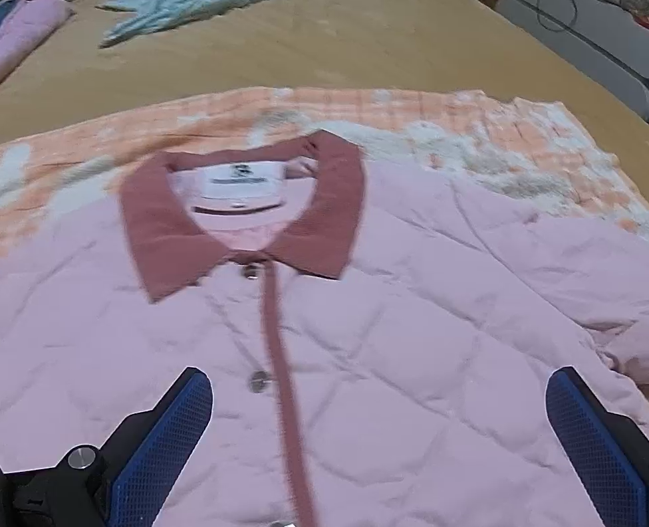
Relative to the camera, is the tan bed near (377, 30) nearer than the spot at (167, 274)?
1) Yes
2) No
2) No

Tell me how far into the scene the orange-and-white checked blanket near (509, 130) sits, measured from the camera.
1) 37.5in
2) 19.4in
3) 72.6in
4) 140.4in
2) 19.4in

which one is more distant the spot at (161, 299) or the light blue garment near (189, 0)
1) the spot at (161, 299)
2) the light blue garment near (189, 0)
2) the light blue garment near (189, 0)

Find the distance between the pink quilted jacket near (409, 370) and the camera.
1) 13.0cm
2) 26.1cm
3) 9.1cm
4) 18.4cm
2) 26.1cm

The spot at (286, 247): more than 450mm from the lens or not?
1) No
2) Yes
1) No

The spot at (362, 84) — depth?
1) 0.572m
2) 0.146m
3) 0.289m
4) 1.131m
1) 0.572m

